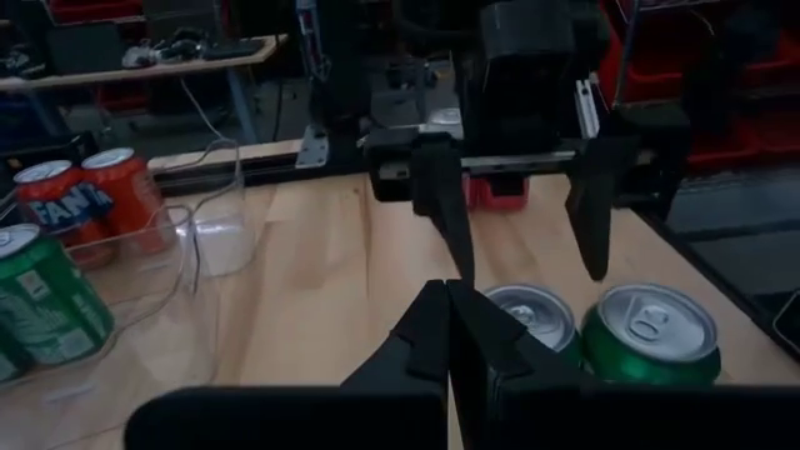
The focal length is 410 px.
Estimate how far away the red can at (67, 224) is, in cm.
47.5
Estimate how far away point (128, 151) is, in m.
0.488
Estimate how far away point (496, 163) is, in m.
0.249
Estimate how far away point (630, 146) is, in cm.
22.3
